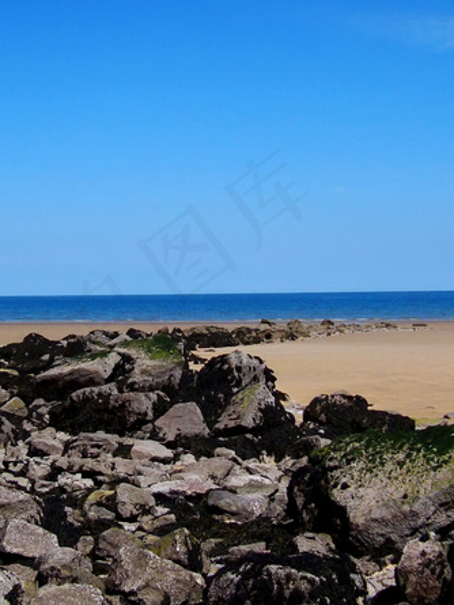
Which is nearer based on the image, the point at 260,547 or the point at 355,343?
the point at 260,547

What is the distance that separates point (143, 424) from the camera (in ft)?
34.9

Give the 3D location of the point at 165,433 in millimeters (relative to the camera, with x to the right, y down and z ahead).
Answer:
(-722, 1514, 10333)

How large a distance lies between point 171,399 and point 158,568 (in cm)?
540

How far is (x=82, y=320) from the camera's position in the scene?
56106mm

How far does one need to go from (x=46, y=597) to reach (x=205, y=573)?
1.36 metres

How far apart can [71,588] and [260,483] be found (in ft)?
10.5

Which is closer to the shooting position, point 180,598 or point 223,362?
point 180,598

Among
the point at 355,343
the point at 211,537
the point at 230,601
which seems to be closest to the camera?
the point at 230,601

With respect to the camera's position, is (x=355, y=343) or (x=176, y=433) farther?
(x=355, y=343)

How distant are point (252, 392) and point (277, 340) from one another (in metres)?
19.6

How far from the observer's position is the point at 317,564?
20.4 ft

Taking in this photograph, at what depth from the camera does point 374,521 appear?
6.81m

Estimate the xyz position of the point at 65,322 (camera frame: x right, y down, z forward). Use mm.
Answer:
(-8995, 1185, 49282)

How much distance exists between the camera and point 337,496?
23.1 feet

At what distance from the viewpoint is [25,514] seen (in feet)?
23.2

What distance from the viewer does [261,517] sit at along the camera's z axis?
785 cm

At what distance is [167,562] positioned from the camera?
20.9ft

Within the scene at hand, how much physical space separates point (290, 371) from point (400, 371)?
7.25 feet

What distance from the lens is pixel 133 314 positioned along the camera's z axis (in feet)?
237

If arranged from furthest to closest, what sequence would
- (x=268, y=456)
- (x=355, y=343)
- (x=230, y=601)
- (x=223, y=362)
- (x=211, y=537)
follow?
(x=355, y=343), (x=223, y=362), (x=268, y=456), (x=211, y=537), (x=230, y=601)

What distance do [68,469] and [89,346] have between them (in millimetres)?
6383

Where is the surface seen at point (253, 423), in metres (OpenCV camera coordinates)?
(0.30, 1.43, 10.66)
